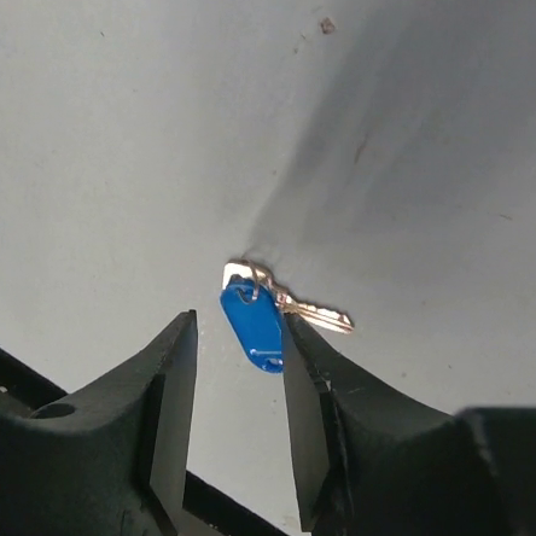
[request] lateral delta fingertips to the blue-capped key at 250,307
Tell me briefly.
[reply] Roughly 0.004 metres right for the blue-capped key at 250,307.
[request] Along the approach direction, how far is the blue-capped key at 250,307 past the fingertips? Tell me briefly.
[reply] Something like 0.025 metres.
